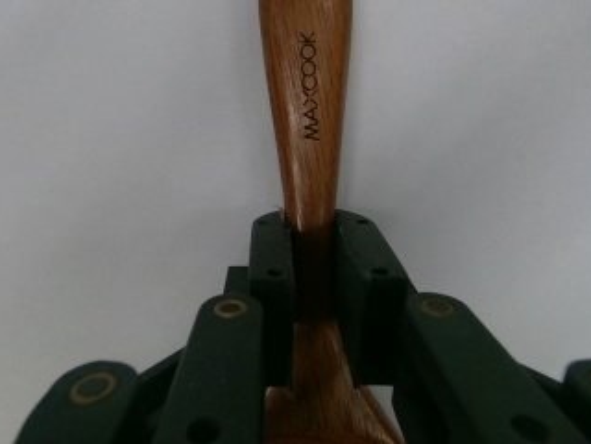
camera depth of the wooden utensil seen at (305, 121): 3.5 inches
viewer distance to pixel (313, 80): 3.4 inches
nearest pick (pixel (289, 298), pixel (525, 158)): Pixel (289, 298)
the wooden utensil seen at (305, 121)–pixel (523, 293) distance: 3.2 inches
